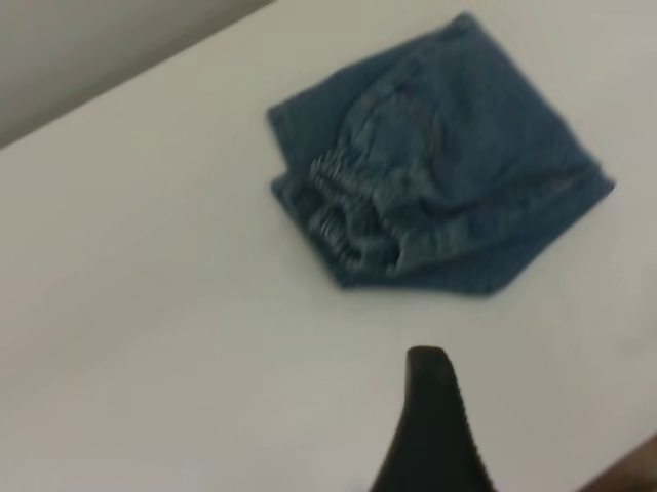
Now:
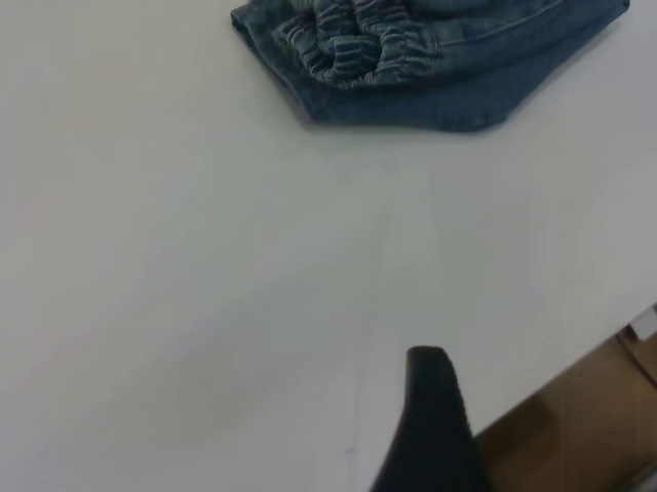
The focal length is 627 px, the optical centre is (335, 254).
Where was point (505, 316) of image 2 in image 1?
[501, 474]
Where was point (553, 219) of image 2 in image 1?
[543, 384]
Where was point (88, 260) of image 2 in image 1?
[153, 417]
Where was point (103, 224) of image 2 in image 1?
[164, 383]
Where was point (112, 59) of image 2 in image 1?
[165, 223]
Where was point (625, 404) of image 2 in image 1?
hidden
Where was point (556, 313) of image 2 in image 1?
[543, 472]
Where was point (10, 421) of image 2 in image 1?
out of view
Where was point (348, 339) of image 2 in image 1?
out of view
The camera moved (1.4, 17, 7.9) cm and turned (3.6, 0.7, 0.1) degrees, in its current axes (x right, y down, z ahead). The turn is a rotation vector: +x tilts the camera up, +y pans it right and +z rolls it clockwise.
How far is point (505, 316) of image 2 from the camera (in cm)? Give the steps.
In image 1: (501, 474)
Lens distortion: small
Corrected for the turn = (501, 474) rotated by (-3.6, -0.7, -0.1) degrees = (497, 518)
Disparity in y = 518 - 316 = 202 px
Pixels from centre = 518 - 254 = 264 px
Depth = (focal length * move down - pixels from centre * move ahead) / disparity = (627 * 17 - 264 * 7.9) / 202 = (10659 - 2085.6) / 202 = 8573.4 / 202 = 42.4 cm
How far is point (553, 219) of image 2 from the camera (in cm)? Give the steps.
In image 1: (543, 384)
Lens distortion: small
Corrected for the turn = (543, 384) rotated by (-3.6, -0.7, -0.1) degrees = (538, 425)
Disparity in y = 425 - 219 = 206 px
Pixels from centre = 425 - 254 = 171 px
Depth = (focal length * move down - pixels from centre * move ahead) / disparity = (627 * 17 - 171 * 7.9) / 206 = (10659 - 1350.9) / 206 = 9308.1 / 206 = 45.2 cm
